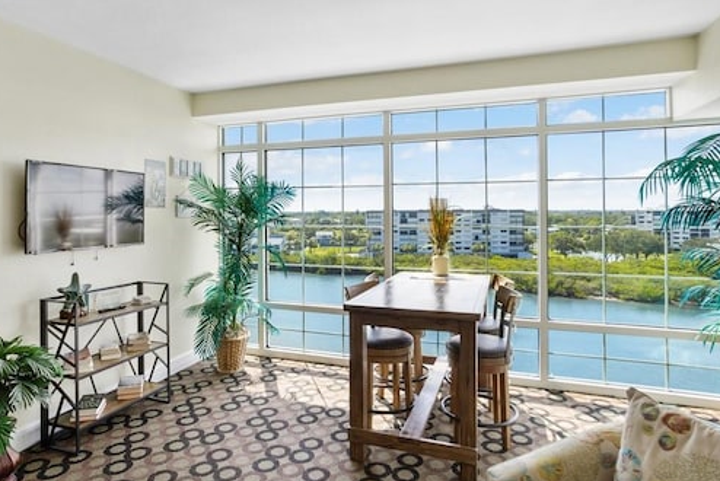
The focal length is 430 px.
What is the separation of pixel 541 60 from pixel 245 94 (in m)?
2.65

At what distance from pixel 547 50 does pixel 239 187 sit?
2.88 meters

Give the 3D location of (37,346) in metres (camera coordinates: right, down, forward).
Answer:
(-2.08, 0.68, 2.69)

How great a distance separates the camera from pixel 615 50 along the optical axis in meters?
3.32

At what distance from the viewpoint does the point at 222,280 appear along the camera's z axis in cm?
417

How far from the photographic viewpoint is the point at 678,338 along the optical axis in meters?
3.72

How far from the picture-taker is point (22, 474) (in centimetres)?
250

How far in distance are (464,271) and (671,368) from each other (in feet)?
5.76

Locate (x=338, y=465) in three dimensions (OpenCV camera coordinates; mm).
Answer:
(-138, 1340, 2683)

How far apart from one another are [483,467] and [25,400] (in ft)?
8.54

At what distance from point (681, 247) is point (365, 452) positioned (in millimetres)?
3014

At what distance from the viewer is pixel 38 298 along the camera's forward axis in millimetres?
2868

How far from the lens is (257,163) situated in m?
4.66

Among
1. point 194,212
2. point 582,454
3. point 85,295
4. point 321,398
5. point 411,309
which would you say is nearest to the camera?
point 582,454

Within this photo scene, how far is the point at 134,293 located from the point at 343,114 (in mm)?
2560

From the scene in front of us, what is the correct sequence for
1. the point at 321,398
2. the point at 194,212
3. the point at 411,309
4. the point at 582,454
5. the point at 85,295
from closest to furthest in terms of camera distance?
1. the point at 582,454
2. the point at 411,309
3. the point at 85,295
4. the point at 321,398
5. the point at 194,212

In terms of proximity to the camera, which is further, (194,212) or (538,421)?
(194,212)

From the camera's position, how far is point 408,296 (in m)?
2.79

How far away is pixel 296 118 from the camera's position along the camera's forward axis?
14.6 ft

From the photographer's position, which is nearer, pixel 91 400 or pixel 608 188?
pixel 91 400

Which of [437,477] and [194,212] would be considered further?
[194,212]

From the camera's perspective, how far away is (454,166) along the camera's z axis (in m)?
4.14

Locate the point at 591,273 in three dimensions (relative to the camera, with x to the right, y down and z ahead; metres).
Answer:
(1.97, 0.27, 3.92)
